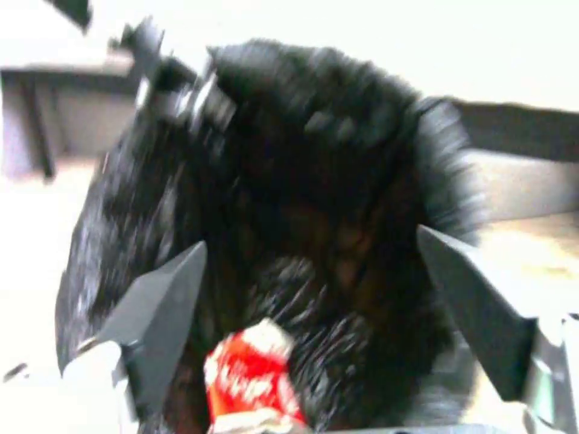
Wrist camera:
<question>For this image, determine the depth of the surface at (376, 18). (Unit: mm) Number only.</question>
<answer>625</answer>
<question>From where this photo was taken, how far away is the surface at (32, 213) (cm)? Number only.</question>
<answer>63.4</answer>
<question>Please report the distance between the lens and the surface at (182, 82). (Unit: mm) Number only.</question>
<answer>275</answer>
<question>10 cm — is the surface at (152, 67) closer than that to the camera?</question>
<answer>nope</answer>
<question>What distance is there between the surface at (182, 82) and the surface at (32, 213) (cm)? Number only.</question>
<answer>58.7</answer>
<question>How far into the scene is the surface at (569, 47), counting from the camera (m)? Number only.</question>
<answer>0.692</answer>
